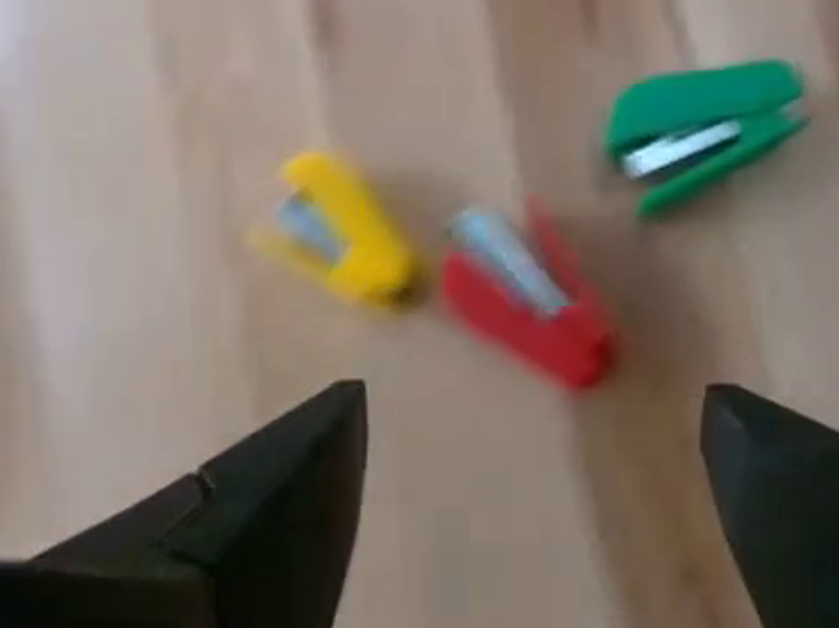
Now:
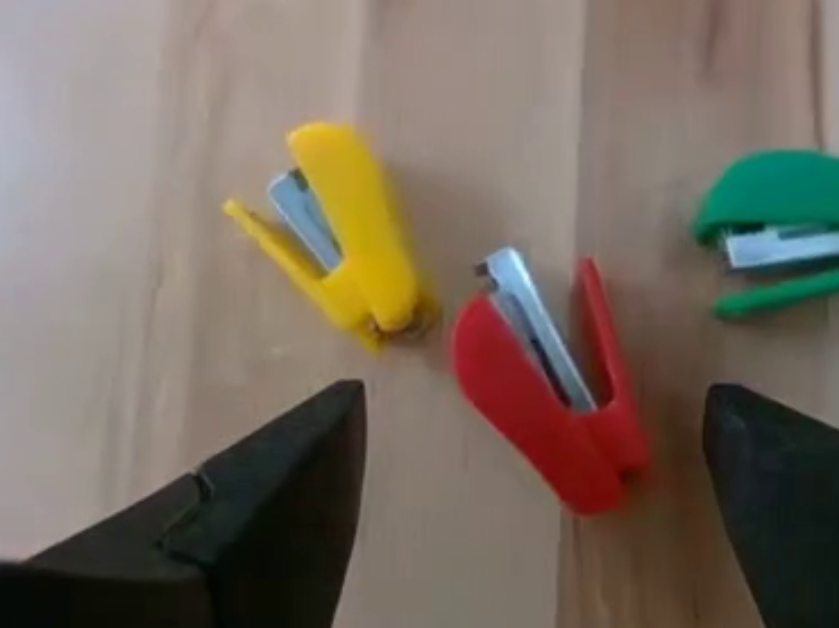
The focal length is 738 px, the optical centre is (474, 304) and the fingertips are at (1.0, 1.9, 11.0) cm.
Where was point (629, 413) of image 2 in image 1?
[593, 304]
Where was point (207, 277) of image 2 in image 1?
[245, 295]
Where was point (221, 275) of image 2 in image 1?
[255, 290]
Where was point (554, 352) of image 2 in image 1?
[523, 275]
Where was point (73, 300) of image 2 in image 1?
[150, 340]
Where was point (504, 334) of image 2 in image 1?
[479, 275]
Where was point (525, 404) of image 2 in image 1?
[510, 321]
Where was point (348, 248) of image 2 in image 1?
[346, 241]
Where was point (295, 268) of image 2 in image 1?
[311, 268]
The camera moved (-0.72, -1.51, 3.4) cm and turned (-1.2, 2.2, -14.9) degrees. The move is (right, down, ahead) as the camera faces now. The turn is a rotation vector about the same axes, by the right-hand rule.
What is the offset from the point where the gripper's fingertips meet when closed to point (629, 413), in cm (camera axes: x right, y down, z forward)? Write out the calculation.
In image 1: (593, 304)
Lens distortion: small
With the camera's turn undone = (593, 304) rotated by (1.2, -2.2, 14.9) degrees = (562, 316)
Disparity in y = 316 − 413 = -97 px
Pixels from centre = 316 − 304 = 12 px
Depth = (focal length × move down − pixels from centre × move ahead) ÷ disparity = (738 × (-1.51) − 12 × 3.4) ÷ (-97) = (-1114.38 − 40.8) ÷ (-97) = -1155.18 ÷ (-97) = 11.9 cm
Right of the camera = (x − centre x) × depth ÷ focal length = (629 − 474) × 11.9 ÷ 738 = 2.5 cm
Down from the camera = (y − centre y) × depth ÷ focal length = (413 − 304) × 11.9 ÷ 738 = 1.8 cm
From the fingertips = (right, down, depth) − fingertips = (2.5, 1.8, 11.9) − (1.0, 1.9, 11.0) = (1.5, -0.1, 0.9) cm
Between the fingers? maybe
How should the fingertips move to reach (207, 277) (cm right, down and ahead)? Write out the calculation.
In image 1: (245, 295)
Lens distortion: small
With the camera's turn undone = (245, 295) rotated by (1.2, -2.2, 14.9) degrees = (226, 216)
Disparity in y = 216 − 277 = -61 px
Pixels from centre = 216 − 304 = -88 px
Depth = (focal length × move down − pixels from centre × move ahead) ÷ disparity = (738 × (-1.51) − (-88) × 3.4) ÷ (-61) = (-1114.38 − (-299.2)) ÷ (-61) = -815.18 ÷ (-61) = 13.4 cm
Right of the camera = (x − centre x) × depth ÷ focal length = (207 − 474) × 13.4 ÷ 738 = -4.8 cm
Down from the camera = (y − centre y) × depth ÷ focal length = (277 − 304) × 13.4 ÷ 738 = -0.5 cm
From the fingertips = (right, down, depth) − fingertips = (-4.8, -0.5, 13.4) − (1.0, 1.9, 11.0) = (-5.8, -2.4, 2.4) cm
Between the fingers? no
